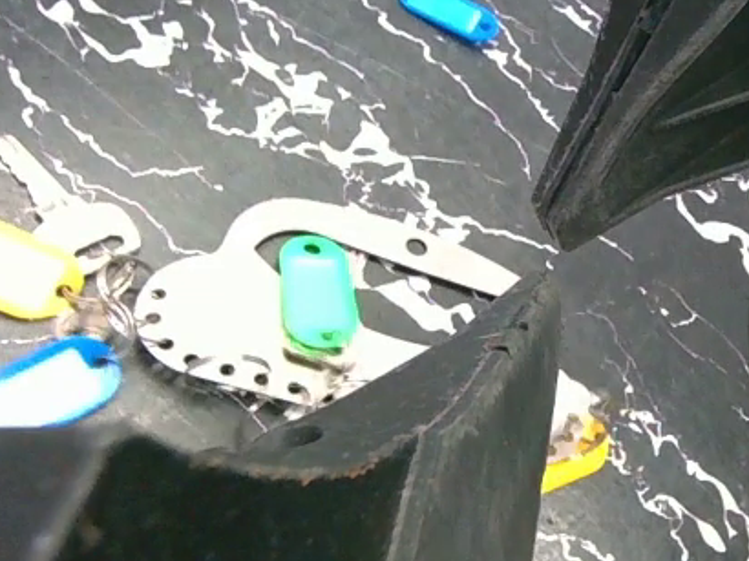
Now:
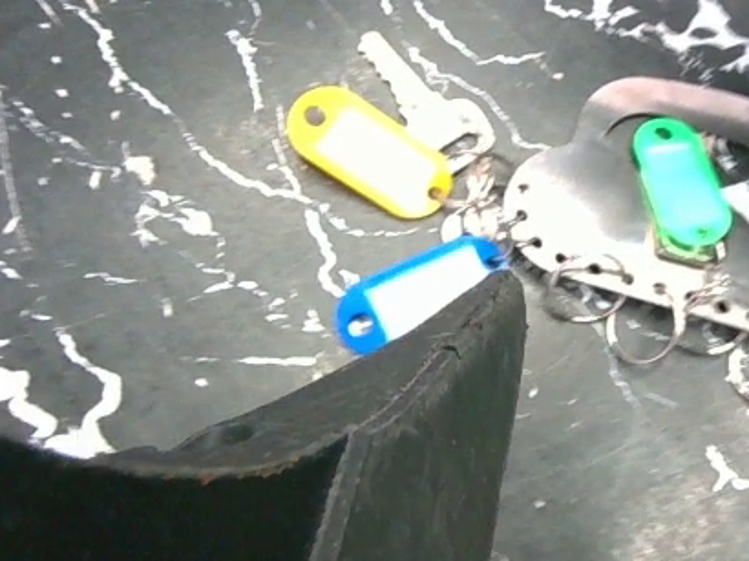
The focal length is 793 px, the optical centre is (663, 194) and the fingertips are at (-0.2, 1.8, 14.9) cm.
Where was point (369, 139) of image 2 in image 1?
out of view
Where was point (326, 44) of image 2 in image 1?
out of view
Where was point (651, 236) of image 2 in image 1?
[282, 340]
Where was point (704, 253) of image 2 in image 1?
[327, 355]
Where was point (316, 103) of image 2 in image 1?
out of view
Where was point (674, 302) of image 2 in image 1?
[309, 400]
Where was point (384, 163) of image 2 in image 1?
[2, 269]
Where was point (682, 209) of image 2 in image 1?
[314, 316]
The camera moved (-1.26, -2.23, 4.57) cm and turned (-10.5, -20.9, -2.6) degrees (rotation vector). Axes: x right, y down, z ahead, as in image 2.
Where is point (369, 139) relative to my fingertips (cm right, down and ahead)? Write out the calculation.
Match in image 1: out of view, so can't triangulate
Depth by eye ≈ 22.6 cm
Right of the camera = (x - centre x) * depth / focal length = (369 - 663) * 22.6 / 793 = -8.4 cm
Down from the camera = (y - centre y) * depth / focal length = (139 - 194) * 22.6 / 793 = -1.6 cm
Offset = (right, down, depth) - fingertips = (-8.4, -1.6, 22.6) - (-0.2, 1.8, 14.9) = (-8.2, -3.4, 7.7) cm
If I closed now, would that point be between the fingertips? no
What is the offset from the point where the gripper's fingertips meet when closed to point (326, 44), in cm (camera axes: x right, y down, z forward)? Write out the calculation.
Match in image 1: out of view, so can't triangulate
Depth by eye ≈ 24.1 cm
Right of the camera = (x - centre x) * depth / focal length = (326 - 663) * 24.1 / 793 = -10.2 cm
Down from the camera = (y - centre y) * depth / focal length = (44 - 194) * 24.1 / 793 = -4.6 cm
Offset = (right, down, depth) - fingertips = (-10.2, -4.6, 24.1) - (-0.2, 1.8, 14.9) = (-10.0, -6.4, 9.2) cm
If I closed now, would that point be between the fingertips? no
